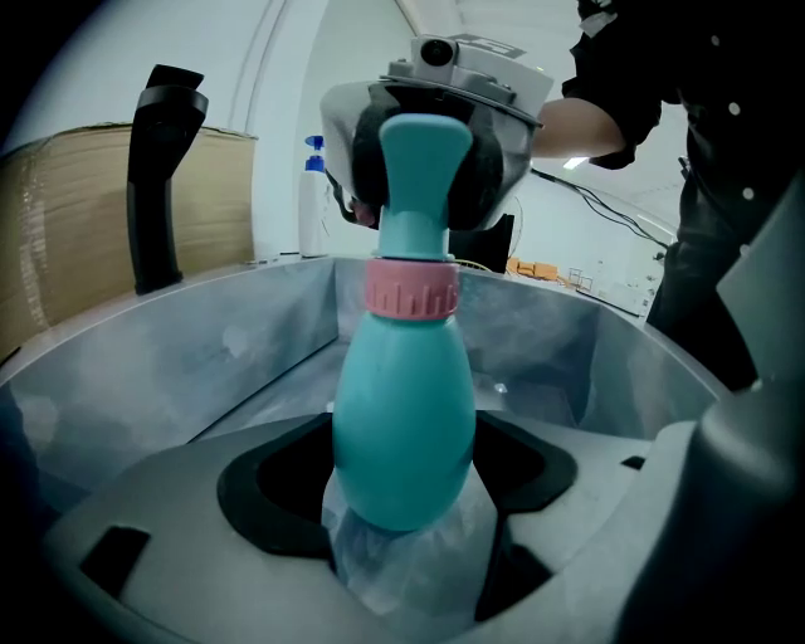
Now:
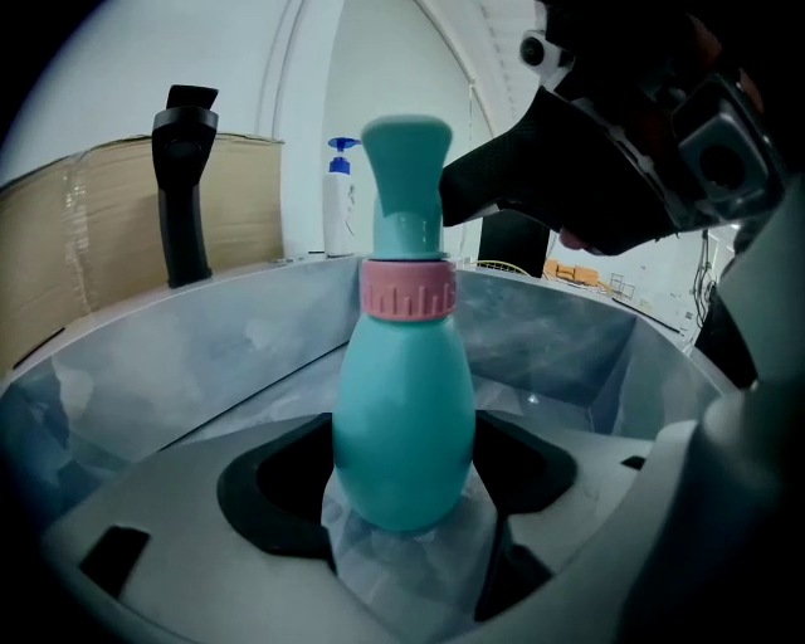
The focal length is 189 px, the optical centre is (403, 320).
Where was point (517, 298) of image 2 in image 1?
[492, 294]
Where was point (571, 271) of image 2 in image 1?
[531, 267]
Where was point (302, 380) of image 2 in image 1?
[284, 388]
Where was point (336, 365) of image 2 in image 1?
[318, 370]
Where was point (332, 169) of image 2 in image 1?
[309, 167]
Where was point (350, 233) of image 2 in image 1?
[326, 233]
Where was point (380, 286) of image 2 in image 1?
moved
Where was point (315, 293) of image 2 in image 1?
[292, 296]
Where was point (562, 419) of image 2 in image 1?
[540, 401]
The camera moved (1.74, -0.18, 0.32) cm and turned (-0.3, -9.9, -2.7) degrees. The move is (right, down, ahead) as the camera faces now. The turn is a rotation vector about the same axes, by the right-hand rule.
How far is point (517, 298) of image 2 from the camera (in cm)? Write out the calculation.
Match in image 1: (492, 294)
Lens distortion: too large to triangulate
Depth ≈ 17.8 cm
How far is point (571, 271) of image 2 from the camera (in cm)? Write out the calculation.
Match in image 1: (531, 267)
Lens distortion: too large to triangulate
Depth ≈ 282.9 cm
